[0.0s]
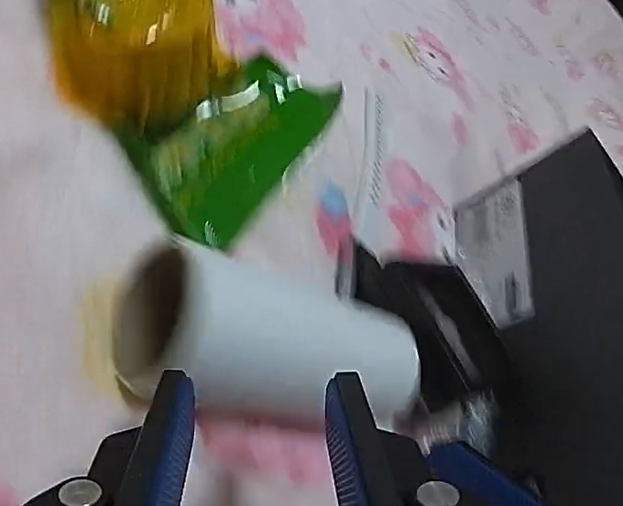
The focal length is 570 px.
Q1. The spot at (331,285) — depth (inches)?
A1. I'd say 8.9 inches.

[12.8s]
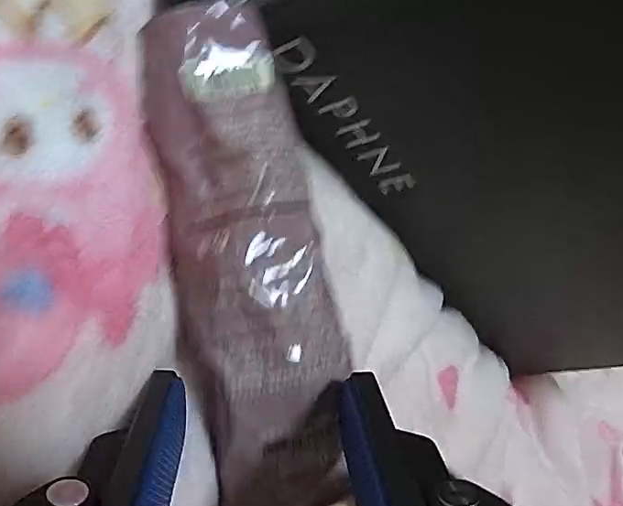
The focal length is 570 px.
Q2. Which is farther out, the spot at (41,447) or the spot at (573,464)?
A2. The spot at (573,464) is further.

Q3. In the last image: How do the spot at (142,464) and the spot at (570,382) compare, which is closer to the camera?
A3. Should be the spot at (142,464).

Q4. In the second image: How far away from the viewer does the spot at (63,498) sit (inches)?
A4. 2.9 inches.

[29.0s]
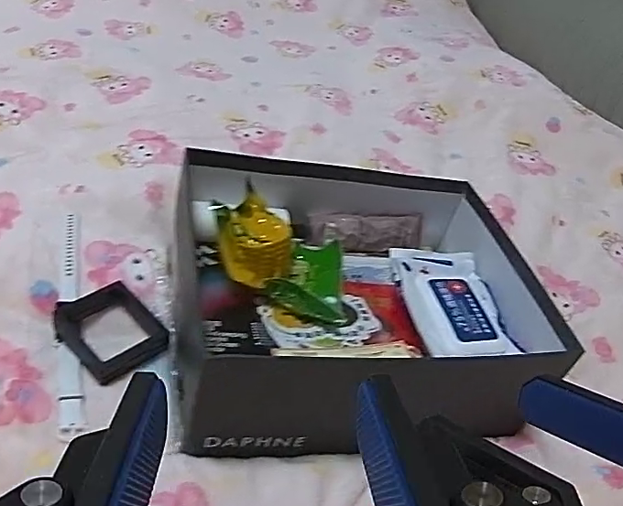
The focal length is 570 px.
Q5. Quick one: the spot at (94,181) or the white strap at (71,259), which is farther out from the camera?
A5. The spot at (94,181) is further.

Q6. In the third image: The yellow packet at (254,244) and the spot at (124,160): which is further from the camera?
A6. The spot at (124,160), it's more distant.

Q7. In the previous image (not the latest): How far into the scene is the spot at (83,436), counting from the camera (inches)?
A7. It's roughly 3.6 inches from the lens.

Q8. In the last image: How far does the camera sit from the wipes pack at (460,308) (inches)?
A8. 18.7 inches, roughly.

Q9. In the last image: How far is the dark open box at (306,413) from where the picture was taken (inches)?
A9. 13.9 inches from the camera.

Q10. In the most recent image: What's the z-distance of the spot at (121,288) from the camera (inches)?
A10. 17.2 inches.

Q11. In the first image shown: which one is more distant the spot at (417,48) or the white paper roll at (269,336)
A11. the spot at (417,48)

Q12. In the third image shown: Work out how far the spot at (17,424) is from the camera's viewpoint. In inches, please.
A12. About 13.0 inches from the camera.

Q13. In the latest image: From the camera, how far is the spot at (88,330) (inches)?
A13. Looks like 16.2 inches.

